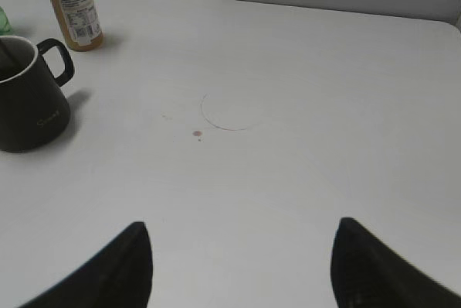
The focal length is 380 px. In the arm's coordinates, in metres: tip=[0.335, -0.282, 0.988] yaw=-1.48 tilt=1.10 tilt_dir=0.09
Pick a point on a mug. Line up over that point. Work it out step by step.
Mug: at (31, 96)
Where the gripper would land: below the picture
Gap right in the picture: about -0.200 m
Gap up in the picture: about 0.236 m
Picture right, in the arm's axes = (cos(yaw), sin(yaw)) = (cos(-1.48), sin(-1.48)) = (0.091, -0.996)
Picture up, in the arm's axes = (-sin(yaw), cos(yaw)) = (0.996, 0.091)
Move = gap right * picture right + gap up * picture up = -0.200 * (0.091, -0.996) + 0.236 * (0.996, 0.091) = (0.217, 0.221) m
Target = tip + move = (0.335, -0.282) + (0.217, 0.221) = (0.552, -0.061) m
Length of the move = sqrt(0.217^2 + 0.221^2) = 0.310 m
Lined up already (within 0.02 m)? 0.310 >= 0.02, so no
